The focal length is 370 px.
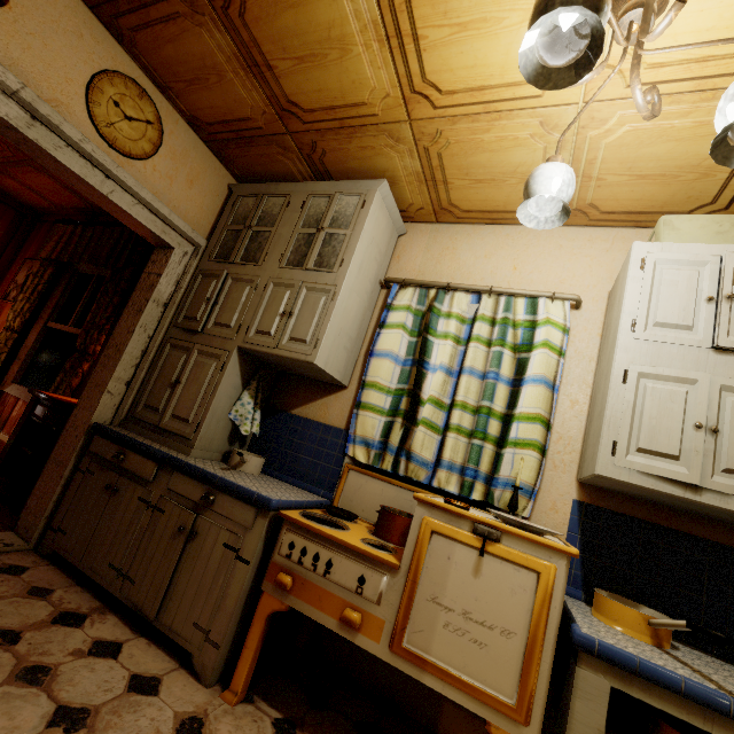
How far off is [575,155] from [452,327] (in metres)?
1.09

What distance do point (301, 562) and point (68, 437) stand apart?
6.17 ft

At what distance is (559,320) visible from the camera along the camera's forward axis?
2119mm

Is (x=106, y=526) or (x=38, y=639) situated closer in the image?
(x=38, y=639)

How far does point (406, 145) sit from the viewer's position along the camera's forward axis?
2.18 metres

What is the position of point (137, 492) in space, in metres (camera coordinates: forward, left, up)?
(2.07, 1.30, -0.71)

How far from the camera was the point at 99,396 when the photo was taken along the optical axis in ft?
7.97

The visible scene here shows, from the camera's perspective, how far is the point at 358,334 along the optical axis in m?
2.54

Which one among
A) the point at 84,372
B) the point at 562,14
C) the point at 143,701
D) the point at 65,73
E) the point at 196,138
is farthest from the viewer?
the point at 84,372

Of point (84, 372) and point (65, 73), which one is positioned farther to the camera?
point (84, 372)

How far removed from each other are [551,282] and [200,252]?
2.51m

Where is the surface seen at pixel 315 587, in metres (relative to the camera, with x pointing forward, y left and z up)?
(1.58, 0.22, -0.95)

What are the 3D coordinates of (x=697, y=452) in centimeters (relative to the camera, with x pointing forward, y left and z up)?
(138, -124, -32)

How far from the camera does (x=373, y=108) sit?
2.02 meters

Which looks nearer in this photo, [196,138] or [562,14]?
[562,14]

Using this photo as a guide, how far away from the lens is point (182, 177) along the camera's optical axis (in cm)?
263

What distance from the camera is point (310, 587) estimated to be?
1592 millimetres

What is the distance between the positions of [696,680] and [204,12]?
332cm

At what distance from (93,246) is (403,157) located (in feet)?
12.0

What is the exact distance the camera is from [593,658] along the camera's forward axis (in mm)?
1203

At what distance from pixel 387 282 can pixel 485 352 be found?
87cm

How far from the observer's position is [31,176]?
13.6 ft

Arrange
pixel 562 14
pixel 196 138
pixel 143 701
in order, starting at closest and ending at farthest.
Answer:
pixel 562 14
pixel 143 701
pixel 196 138
